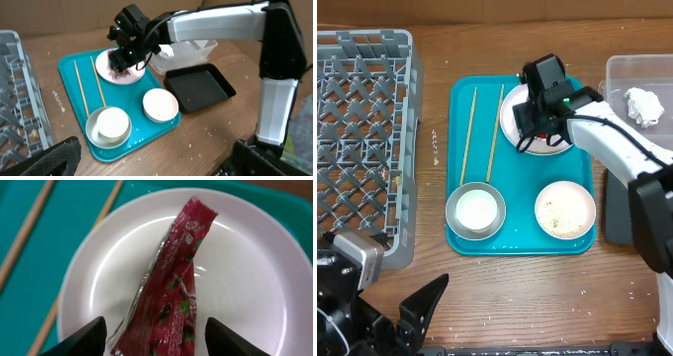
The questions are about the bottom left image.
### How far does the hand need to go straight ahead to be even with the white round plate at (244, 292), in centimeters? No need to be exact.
Around 3 cm

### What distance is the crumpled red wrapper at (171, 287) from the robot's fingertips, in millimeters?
Around 33 mm

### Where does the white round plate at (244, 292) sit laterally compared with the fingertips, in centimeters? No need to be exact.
Right: 7 cm

